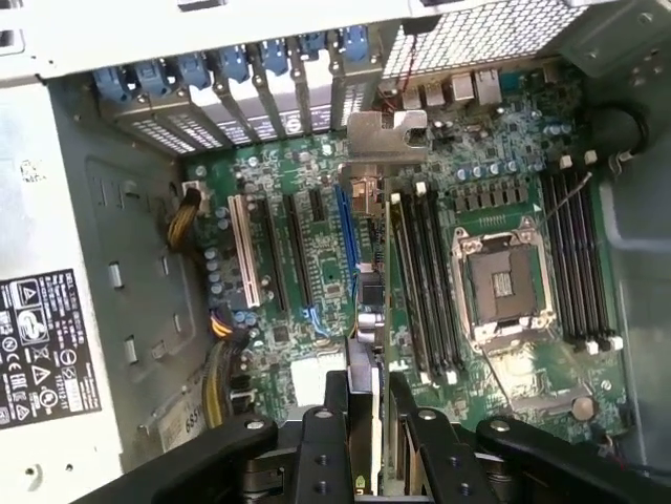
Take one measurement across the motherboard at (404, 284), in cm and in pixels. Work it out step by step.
True span ≈ 30.5 cm
Edge pixels: (233, 319), (606, 244)
Span in pixels = sqrt((606 - 233)^2 + (319 - 244)^2) = 380 px
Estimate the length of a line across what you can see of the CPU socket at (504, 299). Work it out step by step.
True span ≈ 8.1 cm
Edge pixels: (494, 234), (510, 335)
Span in pixels = sqrt((510 - 494)^2 + (335 - 234)^2) = 102 px
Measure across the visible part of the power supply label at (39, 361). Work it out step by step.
True span ≈ 6.3 cm
Edge pixels: (25, 278), (50, 419)
Span in pixels = sqrt((50 - 25)^2 + (419 - 278)^2) = 143 px
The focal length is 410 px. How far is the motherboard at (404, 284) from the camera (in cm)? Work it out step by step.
Distance = focal length * true span / span in pixels = 410 * 30.5 / 380 = 32.9 cm
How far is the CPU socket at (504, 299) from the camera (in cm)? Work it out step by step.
Distance = focal length * true span / span in pixels = 410 * 8.1 / 102 = 32.6 cm
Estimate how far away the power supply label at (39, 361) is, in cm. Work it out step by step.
Distance = focal length * true span / span in pixels = 410 * 6.3 / 143 = 18.1 cm
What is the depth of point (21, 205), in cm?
17.5
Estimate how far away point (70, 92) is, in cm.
19.0
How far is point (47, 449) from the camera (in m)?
0.18
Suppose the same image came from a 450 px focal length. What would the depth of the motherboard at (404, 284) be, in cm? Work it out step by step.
Distance = focal length * true span / span in pixels = 450 * 30.5 / 380 = 36.1 cm
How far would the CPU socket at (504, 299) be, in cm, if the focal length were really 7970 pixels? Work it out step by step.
Distance = focal length * true span / span in pixels = 7970 * 8.1 / 102 = 632.9 cm
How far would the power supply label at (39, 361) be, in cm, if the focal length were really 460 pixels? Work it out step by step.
Distance = focal length * true span / span in pixels = 460 * 6.3 / 143 = 20.3 cm
